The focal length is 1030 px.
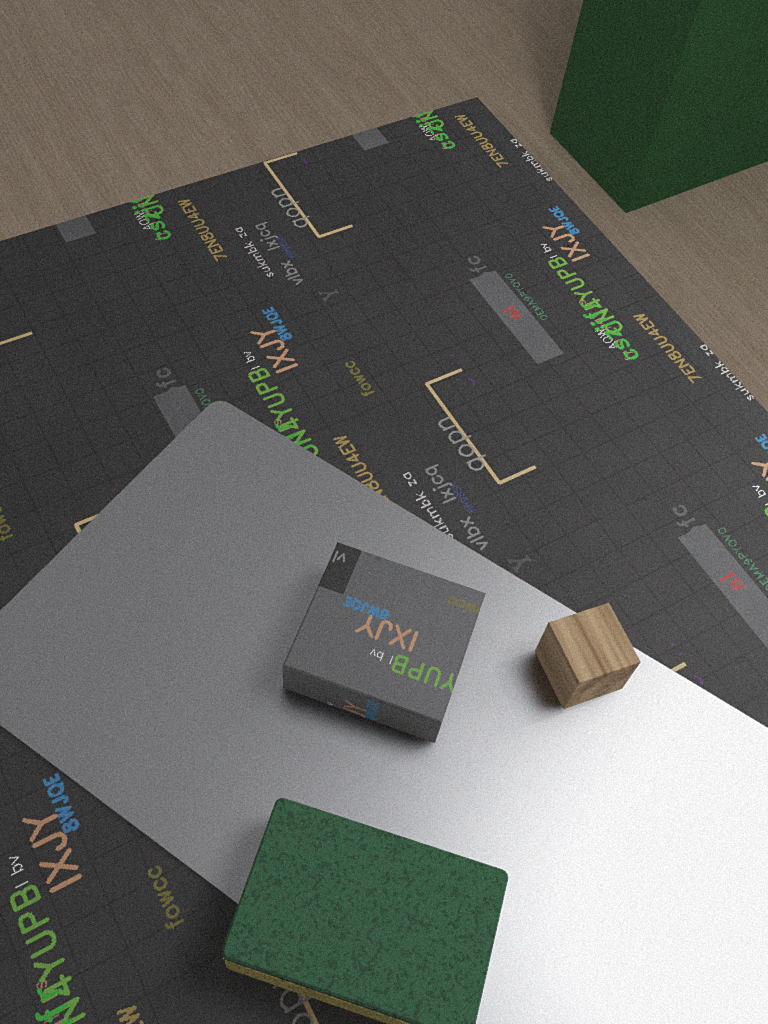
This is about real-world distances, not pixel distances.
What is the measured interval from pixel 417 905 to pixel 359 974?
3.6cm

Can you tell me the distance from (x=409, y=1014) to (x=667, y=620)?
245 millimetres

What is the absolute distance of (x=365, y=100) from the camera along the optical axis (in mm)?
2105

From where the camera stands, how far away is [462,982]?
0.418 meters

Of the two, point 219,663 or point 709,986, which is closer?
point 709,986

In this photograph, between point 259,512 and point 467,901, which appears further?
point 259,512

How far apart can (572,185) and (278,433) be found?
1597 mm

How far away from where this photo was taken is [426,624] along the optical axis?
50.5cm

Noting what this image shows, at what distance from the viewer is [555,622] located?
50.5cm

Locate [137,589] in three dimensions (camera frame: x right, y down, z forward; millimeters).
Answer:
(-128, 40, 534)

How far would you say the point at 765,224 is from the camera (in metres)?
1.996

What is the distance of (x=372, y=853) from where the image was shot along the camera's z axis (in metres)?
0.442

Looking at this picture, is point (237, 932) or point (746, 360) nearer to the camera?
point (237, 932)

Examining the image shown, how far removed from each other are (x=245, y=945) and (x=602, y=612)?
227 millimetres

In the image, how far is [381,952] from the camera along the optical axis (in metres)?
0.421

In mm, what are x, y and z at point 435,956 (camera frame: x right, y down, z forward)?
(21, 183, 422)

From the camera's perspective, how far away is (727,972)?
456mm
